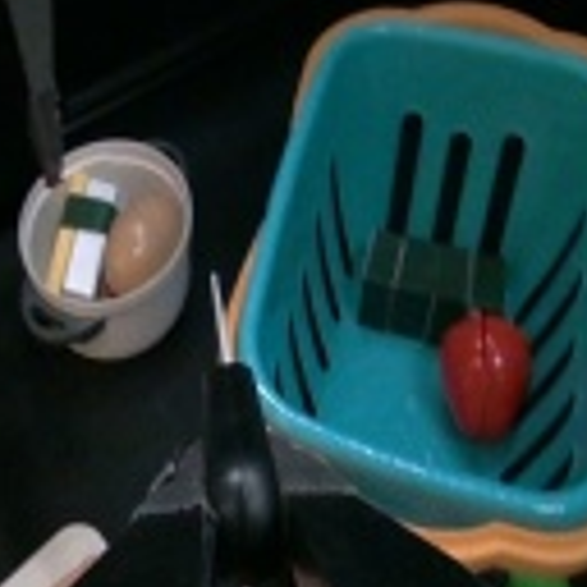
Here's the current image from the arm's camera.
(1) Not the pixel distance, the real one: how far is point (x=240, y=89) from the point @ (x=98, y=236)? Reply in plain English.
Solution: The direct distance between point (x=240, y=89) and the point @ (x=98, y=236) works out to 20.7 centimetres.
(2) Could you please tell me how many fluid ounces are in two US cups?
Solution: There are 16 US fluid ounces in two US cups.
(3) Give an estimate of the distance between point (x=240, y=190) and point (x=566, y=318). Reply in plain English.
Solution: The distance separating point (x=240, y=190) and point (x=566, y=318) is roughly 25.4 centimetres.
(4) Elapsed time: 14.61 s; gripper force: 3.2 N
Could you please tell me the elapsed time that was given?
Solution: 14.61 s
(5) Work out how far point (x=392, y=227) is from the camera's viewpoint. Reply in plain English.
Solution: In this image, the depth of point (x=392, y=227) is roughly 52.3 centimetres.
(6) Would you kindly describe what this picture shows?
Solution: A teal slotted basket holding a shiny red item and a dark green block sits on a dark surface beside a small pale pot containing a brown rounded item and a white, yellow and green block, with dark gripper parts in view.
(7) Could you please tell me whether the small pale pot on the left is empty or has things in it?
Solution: It has things in it
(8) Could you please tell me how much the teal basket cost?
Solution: I'm sorry, but the photo can't tell me what the basket cost.
